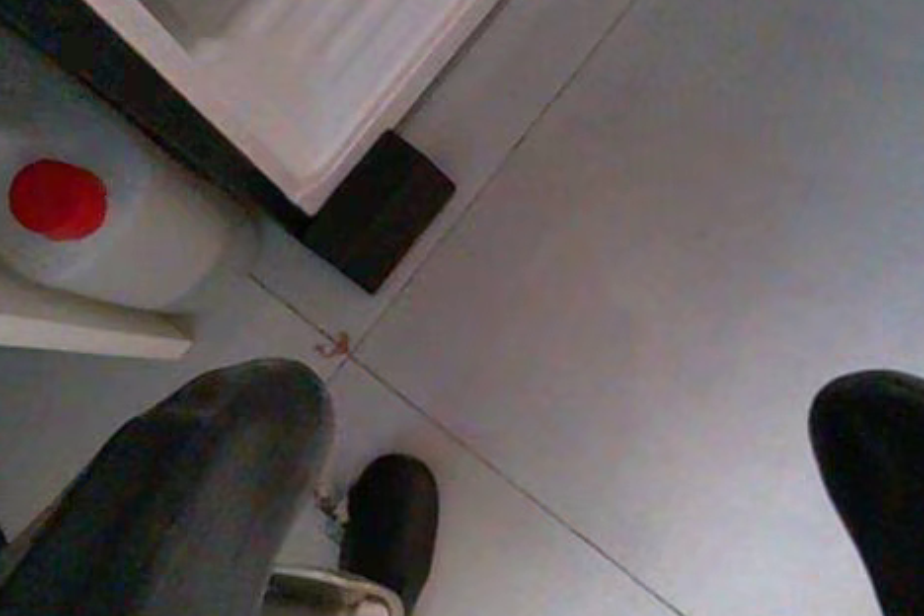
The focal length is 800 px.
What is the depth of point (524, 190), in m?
0.667
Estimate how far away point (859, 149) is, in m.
0.676
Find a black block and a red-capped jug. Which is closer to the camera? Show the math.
Black block: at (380, 208), depth ~ 63.6 cm
Red-capped jug: at (60, 204), depth ~ 41.6 cm
Comparison: 41.6 < 63.6
Closer: red-capped jug
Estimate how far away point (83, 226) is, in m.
0.430
